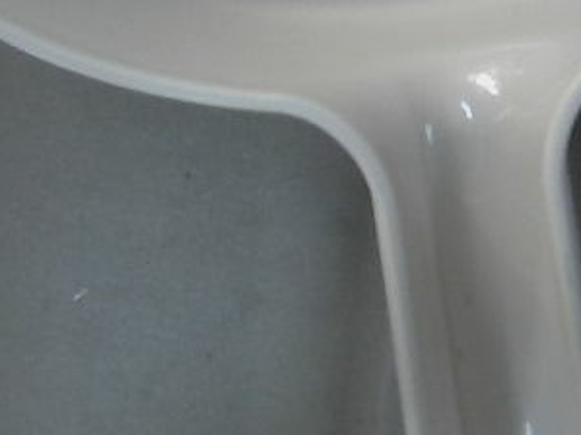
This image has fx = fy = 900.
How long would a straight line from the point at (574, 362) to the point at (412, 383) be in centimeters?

2.7

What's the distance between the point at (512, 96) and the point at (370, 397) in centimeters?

9.6

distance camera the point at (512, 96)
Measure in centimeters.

14.7

